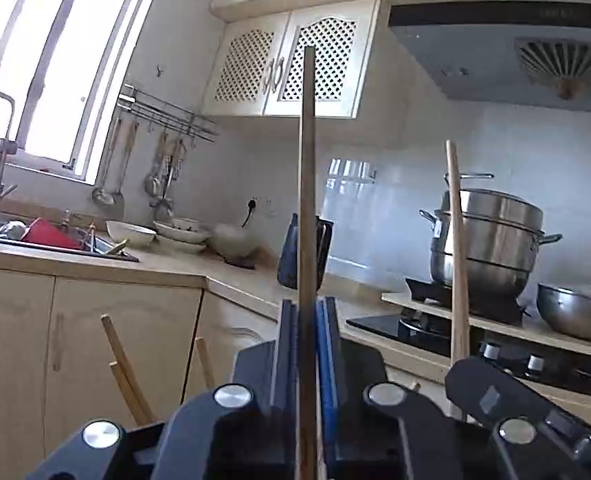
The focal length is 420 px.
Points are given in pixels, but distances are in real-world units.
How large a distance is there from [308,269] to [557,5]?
3.093 feet

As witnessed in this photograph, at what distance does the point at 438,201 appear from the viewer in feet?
4.428

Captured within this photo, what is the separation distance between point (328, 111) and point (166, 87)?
0.669 m

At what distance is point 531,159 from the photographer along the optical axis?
45.53 inches

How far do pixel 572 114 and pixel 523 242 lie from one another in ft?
1.793

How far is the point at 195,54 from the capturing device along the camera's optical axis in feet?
5.115

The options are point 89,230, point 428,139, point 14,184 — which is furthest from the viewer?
point 428,139

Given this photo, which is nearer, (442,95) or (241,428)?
(241,428)

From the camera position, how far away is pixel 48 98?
1247 millimetres

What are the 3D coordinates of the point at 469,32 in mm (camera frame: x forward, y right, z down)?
(864, 418, -488)

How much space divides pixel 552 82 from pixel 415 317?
755mm

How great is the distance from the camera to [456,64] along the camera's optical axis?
1.079 metres

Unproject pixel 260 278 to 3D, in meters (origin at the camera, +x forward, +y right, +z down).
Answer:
(1.301, -0.106, 0.120)

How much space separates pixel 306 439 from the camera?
112 mm

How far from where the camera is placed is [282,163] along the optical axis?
175.0 cm

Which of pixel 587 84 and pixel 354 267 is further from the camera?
pixel 354 267

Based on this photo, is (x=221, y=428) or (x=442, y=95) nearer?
(x=221, y=428)

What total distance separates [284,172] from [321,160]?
0.175 m

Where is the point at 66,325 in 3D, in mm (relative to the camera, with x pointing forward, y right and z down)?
(821, -500, 195)

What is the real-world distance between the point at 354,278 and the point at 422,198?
37.2 cm

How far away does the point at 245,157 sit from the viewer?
1.857 meters

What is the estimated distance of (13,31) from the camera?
106.6 centimetres

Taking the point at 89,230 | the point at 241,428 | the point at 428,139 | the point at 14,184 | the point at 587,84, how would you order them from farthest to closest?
the point at 428,139 > the point at 89,230 > the point at 14,184 > the point at 587,84 > the point at 241,428
